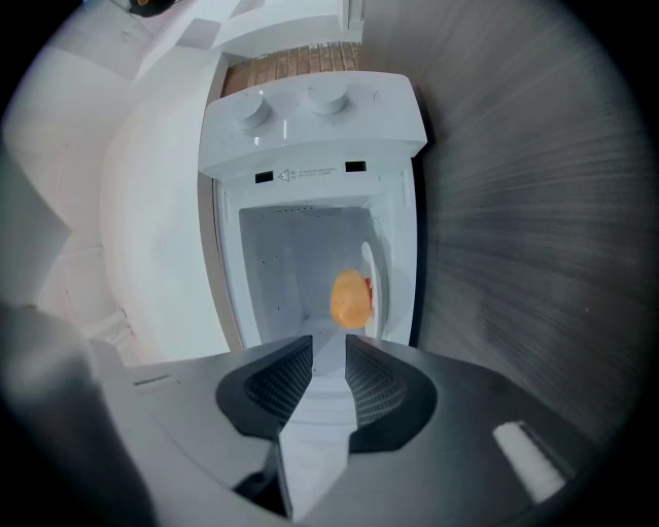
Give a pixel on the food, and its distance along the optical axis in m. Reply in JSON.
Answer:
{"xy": [351, 297], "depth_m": 0.212}

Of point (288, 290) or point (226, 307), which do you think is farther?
point (288, 290)

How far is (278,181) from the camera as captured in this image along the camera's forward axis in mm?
155

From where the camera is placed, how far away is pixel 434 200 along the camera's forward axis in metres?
0.144

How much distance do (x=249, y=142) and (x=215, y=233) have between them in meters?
0.113

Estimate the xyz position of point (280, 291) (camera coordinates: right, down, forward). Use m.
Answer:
(-0.109, 0.067, 0.333)

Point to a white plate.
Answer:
(369, 262)

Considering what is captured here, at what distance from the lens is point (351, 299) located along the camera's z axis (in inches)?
8.34

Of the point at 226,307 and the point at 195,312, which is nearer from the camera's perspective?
the point at 226,307

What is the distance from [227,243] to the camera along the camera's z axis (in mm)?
169

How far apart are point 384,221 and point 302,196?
0.103 meters

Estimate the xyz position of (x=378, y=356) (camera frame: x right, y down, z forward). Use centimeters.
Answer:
(2.7, 5.4, 7.7)

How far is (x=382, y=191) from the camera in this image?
0.500 feet

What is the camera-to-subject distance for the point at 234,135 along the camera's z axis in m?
0.115

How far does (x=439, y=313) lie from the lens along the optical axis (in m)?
0.147

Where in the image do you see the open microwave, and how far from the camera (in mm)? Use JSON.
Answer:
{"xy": [309, 130], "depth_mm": 114}

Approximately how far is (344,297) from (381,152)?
0.603ft

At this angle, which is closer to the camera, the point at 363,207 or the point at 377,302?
the point at 377,302

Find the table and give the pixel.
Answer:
[534,258]

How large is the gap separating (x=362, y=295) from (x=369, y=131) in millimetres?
193

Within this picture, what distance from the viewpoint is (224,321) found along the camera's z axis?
0.570ft
